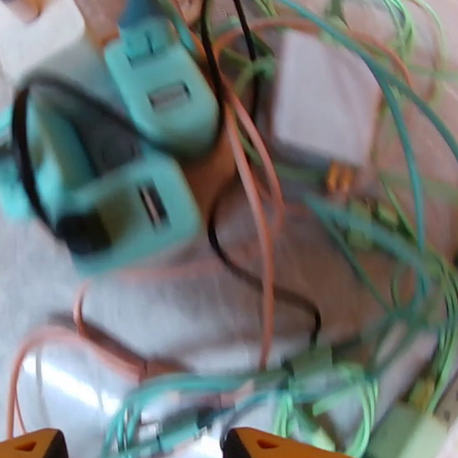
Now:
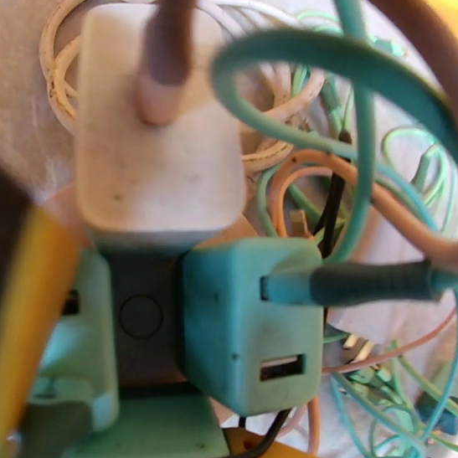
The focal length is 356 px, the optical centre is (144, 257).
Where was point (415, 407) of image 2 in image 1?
[455, 265]
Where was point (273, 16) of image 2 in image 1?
out of view
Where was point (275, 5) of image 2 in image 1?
out of view
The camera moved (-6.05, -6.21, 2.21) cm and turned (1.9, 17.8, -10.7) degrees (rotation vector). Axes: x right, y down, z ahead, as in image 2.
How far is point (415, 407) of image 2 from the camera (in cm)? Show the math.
In image 1: (455, 265)
Lens distortion: too large to triangulate
Depth ~ 16.4 cm
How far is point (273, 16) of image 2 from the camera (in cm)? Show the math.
In image 1: out of view, so can't triangulate
Depth ~ 16.2 cm
